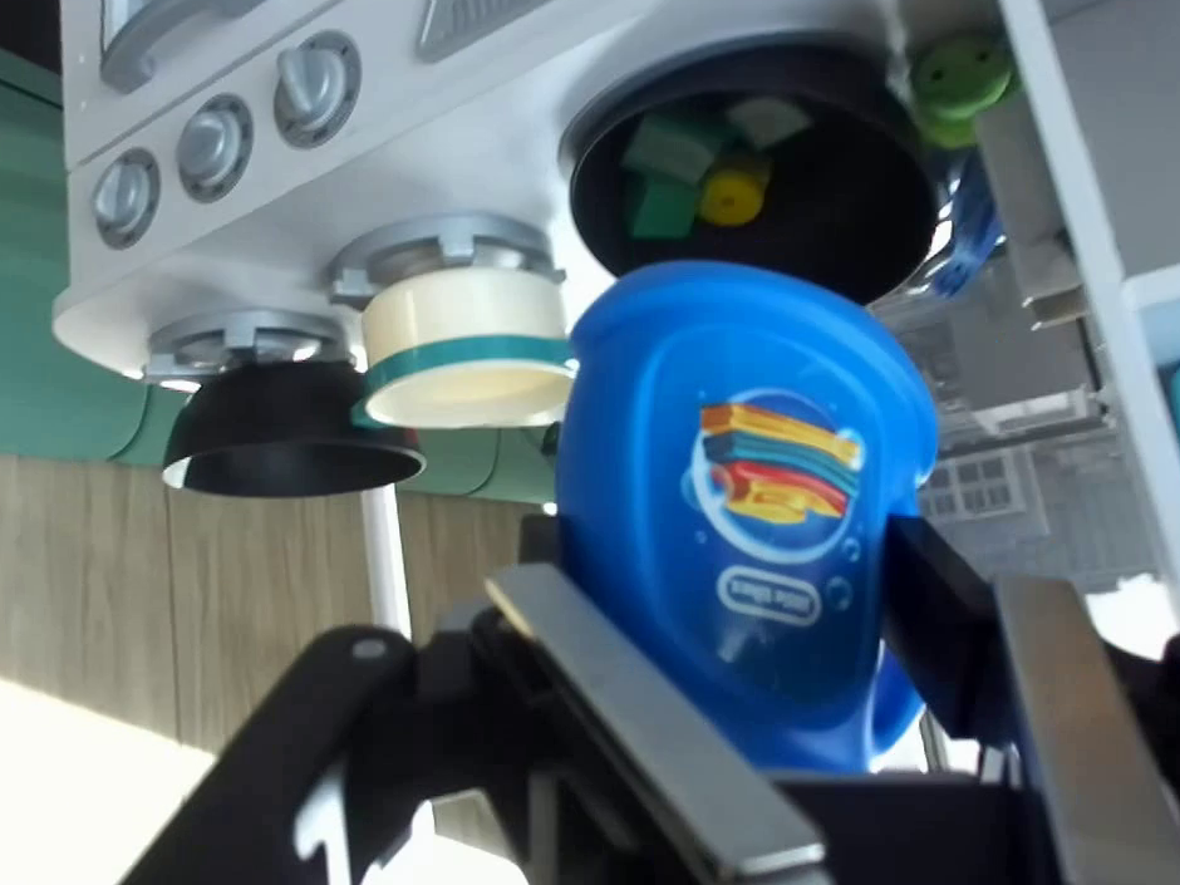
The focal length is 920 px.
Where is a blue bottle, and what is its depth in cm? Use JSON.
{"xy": [751, 428], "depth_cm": 14.9}
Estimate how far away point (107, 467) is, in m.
2.48
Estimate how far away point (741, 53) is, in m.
0.37
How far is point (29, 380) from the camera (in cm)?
212.0
